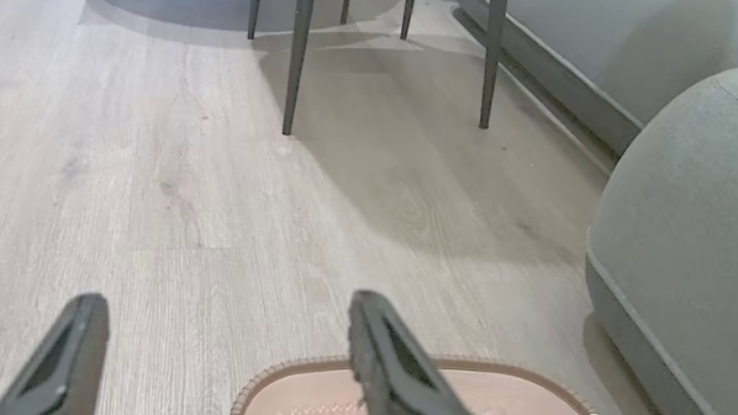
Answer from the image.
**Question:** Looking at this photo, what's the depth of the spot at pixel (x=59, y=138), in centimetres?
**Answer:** Around 98.2 cm.

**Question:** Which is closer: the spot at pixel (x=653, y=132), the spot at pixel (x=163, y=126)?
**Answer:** Closer: the spot at pixel (x=653, y=132)

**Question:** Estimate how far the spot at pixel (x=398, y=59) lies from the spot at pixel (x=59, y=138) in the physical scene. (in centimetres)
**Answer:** It comes to 77.4 cm.

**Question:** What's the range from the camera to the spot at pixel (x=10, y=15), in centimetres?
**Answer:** 138.4 cm or so.

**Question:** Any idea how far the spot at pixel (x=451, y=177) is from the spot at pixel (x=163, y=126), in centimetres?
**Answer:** Around 51.6 cm.

